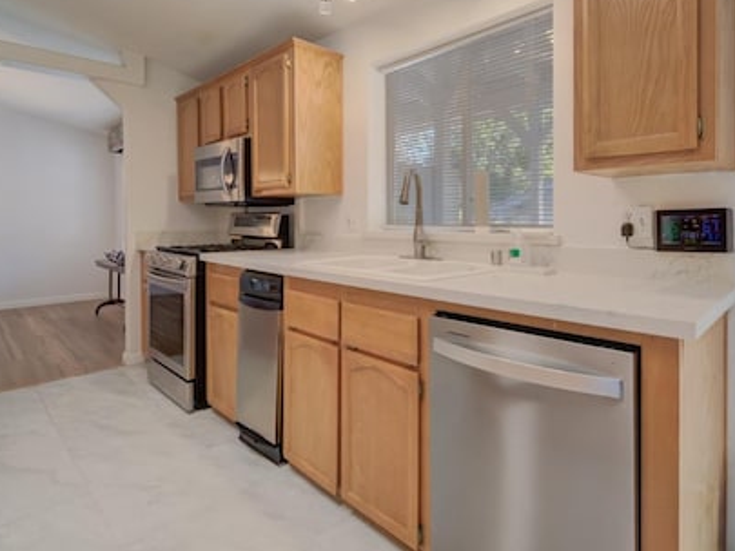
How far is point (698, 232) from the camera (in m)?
1.693
